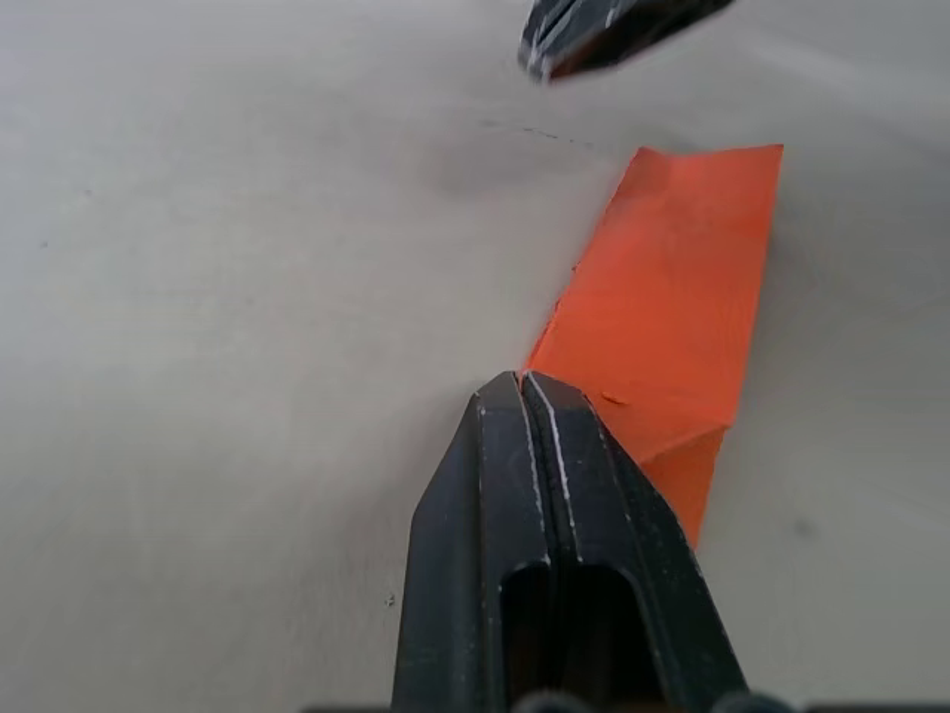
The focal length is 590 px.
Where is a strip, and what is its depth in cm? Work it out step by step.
Position in the image: (668, 296)
Opposite edges: (563, 292), (748, 349)
Span in the image = √((748 − 563)² + (349 − 292)²) = 194 px
Physical span ≈ 3.7 cm
Distance from the camera = focal length × physical span / span in the image = 590 × 3.7 / 194 = 11.3 cm
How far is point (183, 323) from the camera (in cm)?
10.9
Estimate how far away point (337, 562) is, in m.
0.086
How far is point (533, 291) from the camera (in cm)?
12.3
